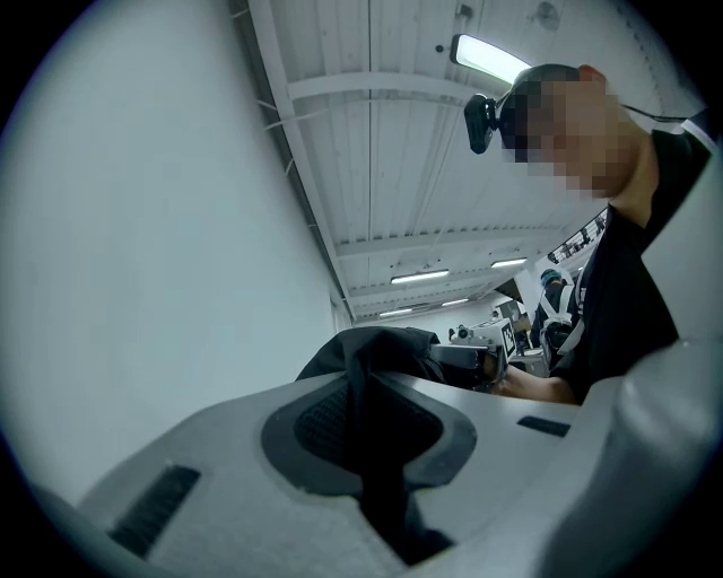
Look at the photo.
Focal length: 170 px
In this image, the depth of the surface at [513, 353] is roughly 9 in.
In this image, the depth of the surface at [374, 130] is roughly 42 in.
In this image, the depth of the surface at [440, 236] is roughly 96 in.
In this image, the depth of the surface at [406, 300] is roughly 197 in.
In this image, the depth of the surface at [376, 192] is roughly 66 in.
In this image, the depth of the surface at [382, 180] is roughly 61 in.
